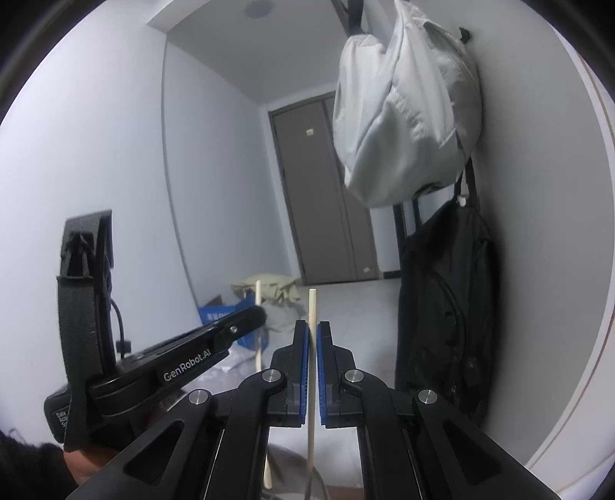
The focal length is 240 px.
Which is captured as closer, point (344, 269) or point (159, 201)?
point (159, 201)

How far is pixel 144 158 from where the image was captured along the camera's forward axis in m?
0.898

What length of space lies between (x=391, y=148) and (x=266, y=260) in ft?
6.094

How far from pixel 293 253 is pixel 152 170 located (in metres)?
1.603

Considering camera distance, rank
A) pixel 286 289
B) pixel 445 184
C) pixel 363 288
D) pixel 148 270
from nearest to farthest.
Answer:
pixel 445 184 < pixel 148 270 < pixel 286 289 < pixel 363 288

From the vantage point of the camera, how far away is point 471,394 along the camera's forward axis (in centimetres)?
22.9

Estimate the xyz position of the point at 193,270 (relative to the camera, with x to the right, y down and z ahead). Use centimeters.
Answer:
(-67.3, 2.0, 121.8)

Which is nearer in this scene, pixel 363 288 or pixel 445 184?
pixel 445 184

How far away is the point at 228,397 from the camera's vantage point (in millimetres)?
70

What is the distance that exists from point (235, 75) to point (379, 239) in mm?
2120

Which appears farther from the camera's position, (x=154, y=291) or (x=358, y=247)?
(x=358, y=247)

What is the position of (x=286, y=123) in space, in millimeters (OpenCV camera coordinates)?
(-261, -1445, 2076)

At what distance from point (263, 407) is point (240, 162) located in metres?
1.967

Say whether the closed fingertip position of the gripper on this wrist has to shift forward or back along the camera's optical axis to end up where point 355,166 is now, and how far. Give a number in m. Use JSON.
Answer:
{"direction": "forward", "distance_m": 0.099}

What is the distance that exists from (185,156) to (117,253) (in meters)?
0.740

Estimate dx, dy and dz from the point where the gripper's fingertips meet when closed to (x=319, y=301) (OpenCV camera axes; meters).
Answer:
(0.058, 0.250, 1.822)

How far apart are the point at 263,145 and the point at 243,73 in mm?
843

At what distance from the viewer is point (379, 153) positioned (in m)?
0.193

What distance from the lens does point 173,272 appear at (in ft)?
3.540

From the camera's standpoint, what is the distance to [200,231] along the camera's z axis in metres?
1.292

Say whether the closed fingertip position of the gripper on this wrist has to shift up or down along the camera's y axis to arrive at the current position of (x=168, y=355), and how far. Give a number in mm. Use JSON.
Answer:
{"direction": "down", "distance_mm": 20}

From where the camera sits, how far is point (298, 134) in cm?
207.7

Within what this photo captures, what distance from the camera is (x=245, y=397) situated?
6.8 cm

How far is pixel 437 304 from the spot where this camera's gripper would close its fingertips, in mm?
173

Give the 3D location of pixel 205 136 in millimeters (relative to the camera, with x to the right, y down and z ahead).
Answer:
(-744, -905, 1344)

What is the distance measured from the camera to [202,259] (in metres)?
1.292

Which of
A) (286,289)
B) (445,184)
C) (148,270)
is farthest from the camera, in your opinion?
(286,289)
